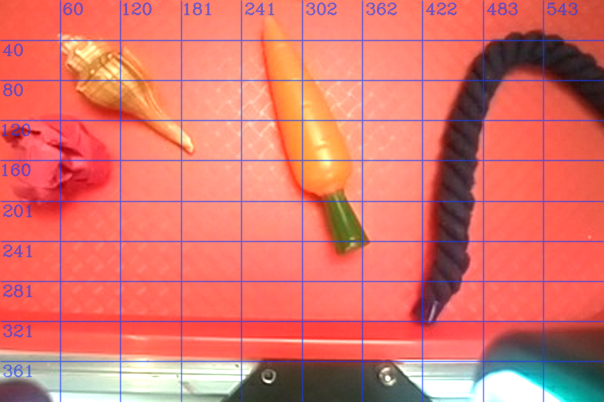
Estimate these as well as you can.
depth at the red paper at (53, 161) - 24.9 cm
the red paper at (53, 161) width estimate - 4.5 cm
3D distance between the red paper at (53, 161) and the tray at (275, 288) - 12.7 cm
